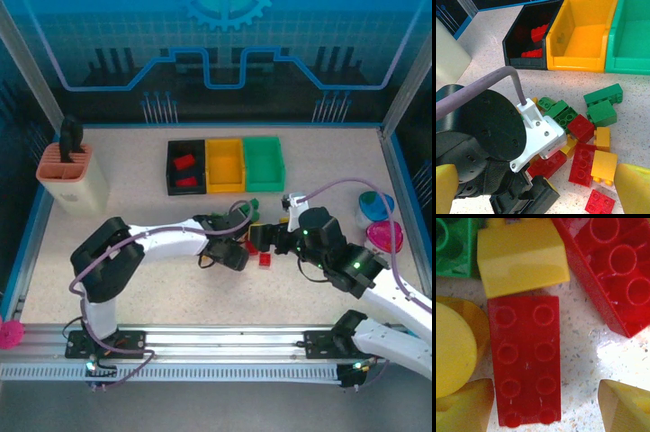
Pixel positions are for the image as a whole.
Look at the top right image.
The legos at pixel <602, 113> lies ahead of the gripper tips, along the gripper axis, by 18.7 cm.
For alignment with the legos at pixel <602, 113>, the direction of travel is right.
